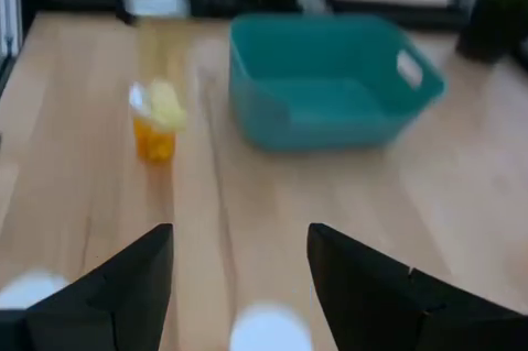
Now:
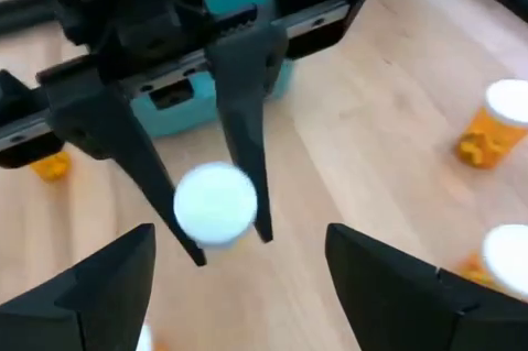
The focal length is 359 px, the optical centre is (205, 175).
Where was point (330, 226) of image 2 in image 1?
on the gripper
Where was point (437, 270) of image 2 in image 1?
on the gripper
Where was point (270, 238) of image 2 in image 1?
moved
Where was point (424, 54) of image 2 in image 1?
[520, 147]
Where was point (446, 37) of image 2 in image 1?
out of view
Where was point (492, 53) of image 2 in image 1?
out of view
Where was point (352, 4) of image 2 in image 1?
moved
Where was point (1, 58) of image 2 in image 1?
[106, 34]
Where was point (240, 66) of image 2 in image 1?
moved
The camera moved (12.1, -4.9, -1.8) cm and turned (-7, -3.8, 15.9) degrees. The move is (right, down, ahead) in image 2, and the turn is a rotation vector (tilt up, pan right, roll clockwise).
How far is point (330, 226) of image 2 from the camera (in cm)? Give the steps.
Match in image 1: it moves with the camera, so can't triangulate
Depth by eye ≈ 10.8 cm
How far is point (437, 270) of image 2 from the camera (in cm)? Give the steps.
Match in image 1: it moves with the camera, so can't triangulate
Depth by eye ≈ 7.5 cm
